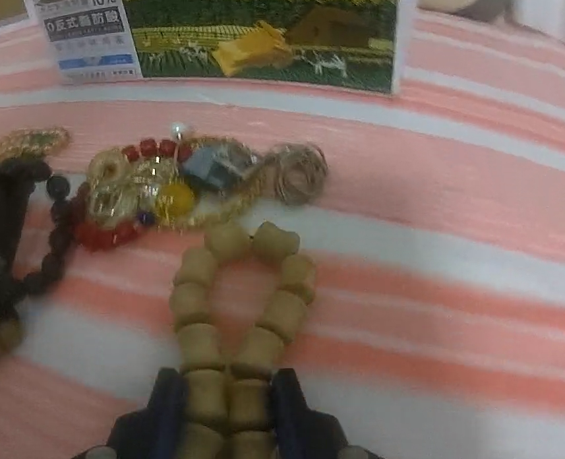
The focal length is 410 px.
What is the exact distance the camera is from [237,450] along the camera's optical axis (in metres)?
0.099

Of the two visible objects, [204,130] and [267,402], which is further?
[204,130]

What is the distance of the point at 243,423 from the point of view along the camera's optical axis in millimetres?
104

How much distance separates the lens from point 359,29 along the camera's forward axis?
0.737 feet

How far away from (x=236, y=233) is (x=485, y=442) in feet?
0.393

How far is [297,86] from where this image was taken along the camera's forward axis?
0.264 metres

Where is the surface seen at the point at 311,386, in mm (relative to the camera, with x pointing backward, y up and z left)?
(-123, -50, -10)

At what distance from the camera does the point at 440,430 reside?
0.365 ft

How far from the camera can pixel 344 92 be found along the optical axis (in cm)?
25.8

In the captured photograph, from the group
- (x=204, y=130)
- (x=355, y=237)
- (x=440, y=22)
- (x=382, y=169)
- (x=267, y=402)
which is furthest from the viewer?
(x=440, y=22)

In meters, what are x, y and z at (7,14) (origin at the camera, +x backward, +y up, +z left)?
(-0.579, 0.449, 0.515)

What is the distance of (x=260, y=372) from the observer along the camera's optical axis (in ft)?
0.383

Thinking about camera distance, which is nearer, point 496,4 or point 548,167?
point 548,167

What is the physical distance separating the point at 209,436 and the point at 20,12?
2.698 feet

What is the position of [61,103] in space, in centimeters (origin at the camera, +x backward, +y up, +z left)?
(-27.1, 10.3, 16.7)

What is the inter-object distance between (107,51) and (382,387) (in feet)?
0.948

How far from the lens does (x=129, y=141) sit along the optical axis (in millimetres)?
223

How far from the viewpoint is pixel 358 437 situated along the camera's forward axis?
0.111 m

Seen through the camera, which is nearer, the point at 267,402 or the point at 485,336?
the point at 267,402

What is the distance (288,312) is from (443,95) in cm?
21.4

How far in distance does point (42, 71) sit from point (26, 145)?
0.540 ft

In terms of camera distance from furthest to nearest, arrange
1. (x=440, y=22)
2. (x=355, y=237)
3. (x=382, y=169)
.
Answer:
(x=440, y=22)
(x=382, y=169)
(x=355, y=237)

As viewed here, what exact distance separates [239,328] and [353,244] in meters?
0.059
